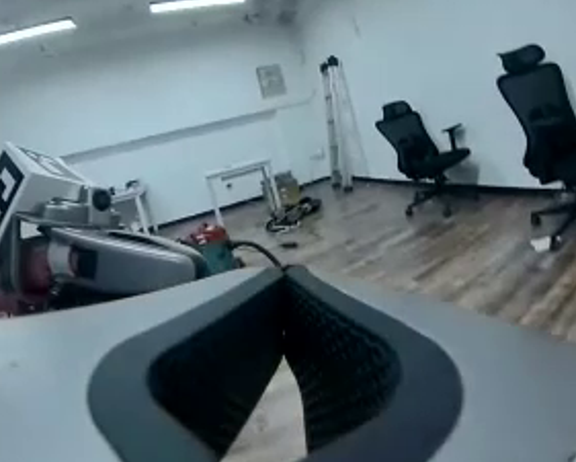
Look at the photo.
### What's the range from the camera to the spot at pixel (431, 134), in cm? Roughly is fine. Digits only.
290

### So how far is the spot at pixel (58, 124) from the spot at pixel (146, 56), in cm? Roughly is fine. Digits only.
163

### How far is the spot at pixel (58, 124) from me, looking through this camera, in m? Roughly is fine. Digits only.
3.67

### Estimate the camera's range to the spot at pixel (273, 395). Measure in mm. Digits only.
1339

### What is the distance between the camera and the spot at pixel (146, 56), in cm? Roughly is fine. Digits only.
383

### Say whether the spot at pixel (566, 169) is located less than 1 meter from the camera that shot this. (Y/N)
N.

